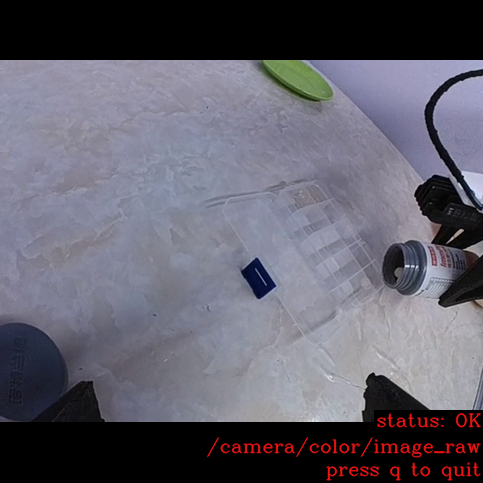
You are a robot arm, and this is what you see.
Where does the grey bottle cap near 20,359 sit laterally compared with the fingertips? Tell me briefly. Close to 104 millimeters left.
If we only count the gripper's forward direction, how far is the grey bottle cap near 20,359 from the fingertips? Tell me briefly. Around 27 millimeters to go.
